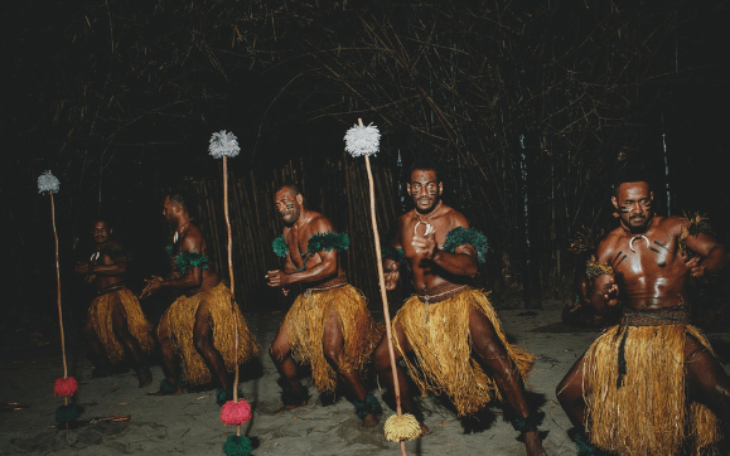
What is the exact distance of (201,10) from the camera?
7.39 m

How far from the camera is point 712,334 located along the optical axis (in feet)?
18.0

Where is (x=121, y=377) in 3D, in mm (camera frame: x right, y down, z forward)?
(-2262, 1396, 5910)

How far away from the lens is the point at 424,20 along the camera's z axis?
787 centimetres

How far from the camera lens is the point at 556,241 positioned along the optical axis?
26.2 feet

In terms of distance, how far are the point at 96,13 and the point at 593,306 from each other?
6.90 metres

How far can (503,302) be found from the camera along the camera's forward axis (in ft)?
26.5

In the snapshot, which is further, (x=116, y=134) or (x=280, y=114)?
(x=280, y=114)

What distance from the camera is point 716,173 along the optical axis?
8.37m

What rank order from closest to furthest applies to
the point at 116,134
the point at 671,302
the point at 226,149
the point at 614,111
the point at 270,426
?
the point at 671,302 < the point at 226,149 < the point at 270,426 < the point at 614,111 < the point at 116,134

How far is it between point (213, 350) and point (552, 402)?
250 centimetres

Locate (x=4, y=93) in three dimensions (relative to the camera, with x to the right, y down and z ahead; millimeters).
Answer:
(-4746, -1776, 8469)

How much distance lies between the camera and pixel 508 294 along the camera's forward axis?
8119 mm

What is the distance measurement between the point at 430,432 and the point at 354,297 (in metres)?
1.03

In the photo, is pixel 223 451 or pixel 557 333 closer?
pixel 223 451

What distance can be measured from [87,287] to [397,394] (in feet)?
22.4

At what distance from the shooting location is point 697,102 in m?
8.71

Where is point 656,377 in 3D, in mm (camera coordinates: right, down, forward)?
(1329, 682, 2717)

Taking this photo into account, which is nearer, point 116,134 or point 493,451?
point 493,451

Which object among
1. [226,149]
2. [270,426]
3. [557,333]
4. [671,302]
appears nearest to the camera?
[671,302]

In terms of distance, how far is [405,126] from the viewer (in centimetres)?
823

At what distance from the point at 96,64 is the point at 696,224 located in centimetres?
803

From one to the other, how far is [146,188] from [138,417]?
18.4 ft
